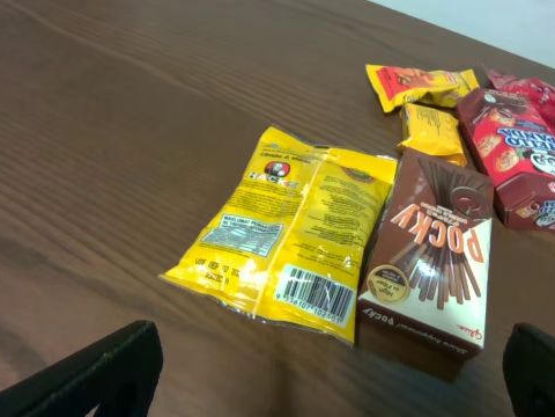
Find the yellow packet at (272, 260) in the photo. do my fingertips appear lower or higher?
lower
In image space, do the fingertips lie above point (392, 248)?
no
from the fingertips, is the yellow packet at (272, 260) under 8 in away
yes
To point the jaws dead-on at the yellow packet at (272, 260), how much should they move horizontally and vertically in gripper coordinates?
1.3 in to the left, 1.9 in down
